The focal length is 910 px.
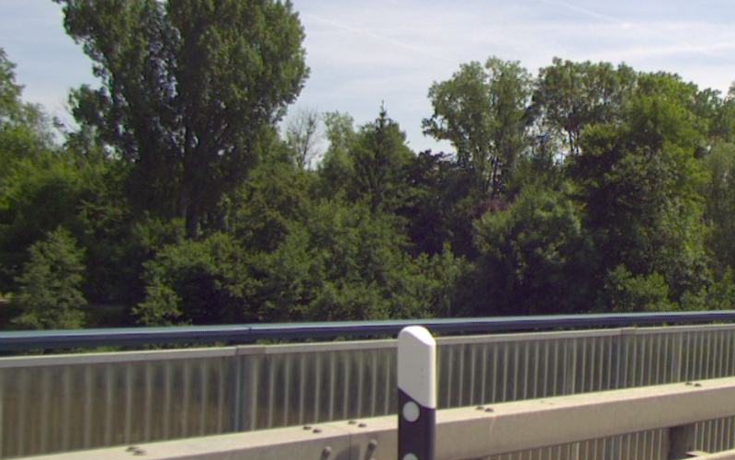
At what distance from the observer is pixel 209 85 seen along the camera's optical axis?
79.9 metres

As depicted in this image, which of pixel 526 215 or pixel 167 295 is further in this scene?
pixel 167 295

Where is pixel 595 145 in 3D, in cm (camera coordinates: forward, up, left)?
(6244, 558, -1586)

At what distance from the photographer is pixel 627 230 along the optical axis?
6624cm

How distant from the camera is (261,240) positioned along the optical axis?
7496 centimetres

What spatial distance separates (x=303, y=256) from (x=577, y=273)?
1939cm

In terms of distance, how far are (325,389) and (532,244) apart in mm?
17756

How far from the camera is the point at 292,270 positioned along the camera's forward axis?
211 ft

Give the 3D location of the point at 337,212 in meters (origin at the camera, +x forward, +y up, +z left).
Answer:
(69.02, 1.21, 2.12)

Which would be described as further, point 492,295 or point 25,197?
point 25,197

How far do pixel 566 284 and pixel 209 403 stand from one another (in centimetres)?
2789

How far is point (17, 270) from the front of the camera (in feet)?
260

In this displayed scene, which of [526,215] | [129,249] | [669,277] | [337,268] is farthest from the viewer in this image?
[129,249]

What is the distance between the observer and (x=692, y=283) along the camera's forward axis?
198ft

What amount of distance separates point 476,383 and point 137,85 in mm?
78350

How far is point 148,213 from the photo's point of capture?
77252 millimetres

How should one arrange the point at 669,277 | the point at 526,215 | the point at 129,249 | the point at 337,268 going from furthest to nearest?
1. the point at 129,249
2. the point at 337,268
3. the point at 526,215
4. the point at 669,277

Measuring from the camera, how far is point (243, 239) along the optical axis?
73863 millimetres

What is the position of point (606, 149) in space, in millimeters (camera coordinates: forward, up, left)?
(61832, 5341, -16540)

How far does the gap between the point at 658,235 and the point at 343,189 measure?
25.6 metres

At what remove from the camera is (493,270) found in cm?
6379

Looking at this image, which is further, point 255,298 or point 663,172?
point 255,298

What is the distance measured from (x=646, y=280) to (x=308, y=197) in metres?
28.3
